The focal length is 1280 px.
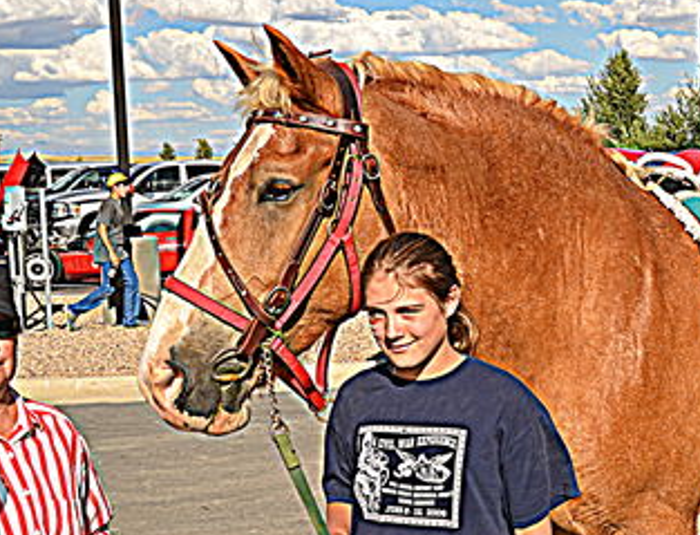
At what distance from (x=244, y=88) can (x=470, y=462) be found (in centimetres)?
117

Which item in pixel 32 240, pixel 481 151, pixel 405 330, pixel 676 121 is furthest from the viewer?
pixel 676 121

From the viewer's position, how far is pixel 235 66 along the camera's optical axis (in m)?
3.47

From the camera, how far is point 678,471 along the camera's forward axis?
3.73m

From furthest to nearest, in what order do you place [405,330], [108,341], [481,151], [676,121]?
1. [676,121]
2. [108,341]
3. [481,151]
4. [405,330]

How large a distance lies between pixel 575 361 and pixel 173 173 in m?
29.5

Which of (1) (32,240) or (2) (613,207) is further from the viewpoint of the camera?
(1) (32,240)

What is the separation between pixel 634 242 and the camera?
12.3 feet

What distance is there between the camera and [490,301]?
3504 mm

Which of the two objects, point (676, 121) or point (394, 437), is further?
point (676, 121)

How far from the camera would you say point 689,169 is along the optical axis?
4541 millimetres

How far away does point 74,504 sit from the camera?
131 inches

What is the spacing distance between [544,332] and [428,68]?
0.84 metres

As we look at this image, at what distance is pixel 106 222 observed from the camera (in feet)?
55.4

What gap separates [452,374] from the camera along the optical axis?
3.12 metres

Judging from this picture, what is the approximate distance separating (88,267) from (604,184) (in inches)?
804

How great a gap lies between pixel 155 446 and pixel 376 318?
7.93 m

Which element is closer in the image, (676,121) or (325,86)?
(325,86)

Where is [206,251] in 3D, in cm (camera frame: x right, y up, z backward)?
(-36, 4, -331)

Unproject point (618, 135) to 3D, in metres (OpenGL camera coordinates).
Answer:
(8.83, 4.34, -41.94)

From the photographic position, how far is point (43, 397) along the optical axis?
12767mm

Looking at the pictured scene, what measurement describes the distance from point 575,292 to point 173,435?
315 inches

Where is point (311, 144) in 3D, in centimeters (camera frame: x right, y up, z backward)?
(-10, 31, -331)
